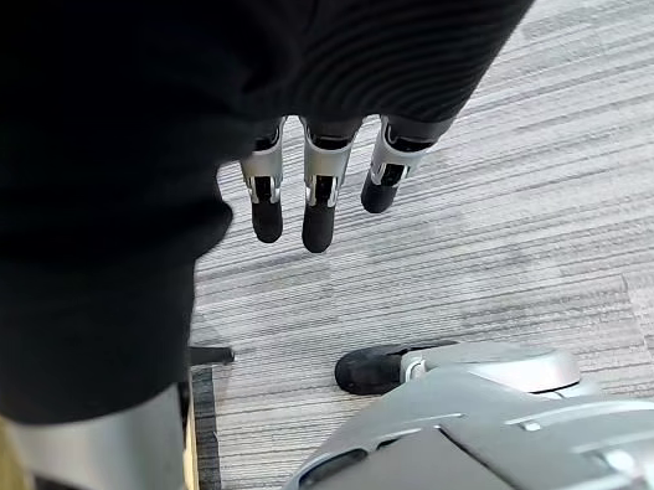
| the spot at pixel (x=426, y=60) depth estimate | 70 millimetres |
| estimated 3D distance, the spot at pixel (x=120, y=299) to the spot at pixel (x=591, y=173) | 629 millimetres |
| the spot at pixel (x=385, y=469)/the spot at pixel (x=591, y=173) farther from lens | The spot at pixel (x=591, y=173) |
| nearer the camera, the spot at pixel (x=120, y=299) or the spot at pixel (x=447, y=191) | The spot at pixel (x=120, y=299) |
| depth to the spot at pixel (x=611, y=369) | 484 millimetres |
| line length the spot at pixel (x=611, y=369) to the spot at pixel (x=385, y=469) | 508 millimetres |
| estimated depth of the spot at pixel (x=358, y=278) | 562 millimetres |
